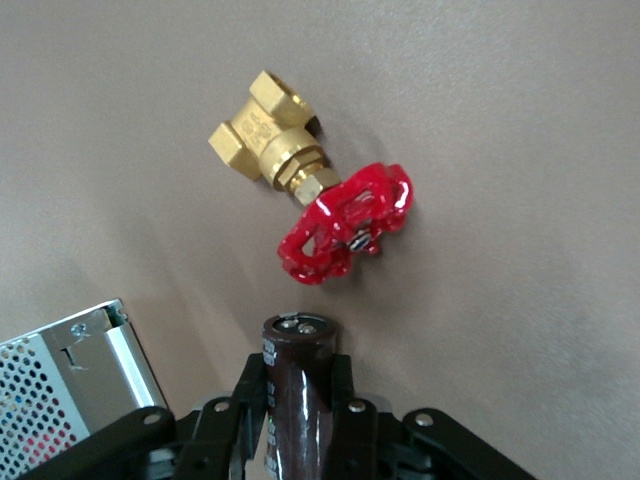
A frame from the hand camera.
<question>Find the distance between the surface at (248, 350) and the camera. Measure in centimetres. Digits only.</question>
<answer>18.3</answer>
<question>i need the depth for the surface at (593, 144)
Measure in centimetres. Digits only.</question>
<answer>13.0</answer>
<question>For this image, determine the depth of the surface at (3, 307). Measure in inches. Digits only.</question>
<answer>8.7</answer>
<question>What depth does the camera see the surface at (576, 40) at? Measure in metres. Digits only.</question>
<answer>0.125</answer>
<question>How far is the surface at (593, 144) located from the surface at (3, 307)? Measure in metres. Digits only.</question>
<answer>0.299</answer>
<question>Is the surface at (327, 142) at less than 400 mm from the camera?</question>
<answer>Yep</answer>
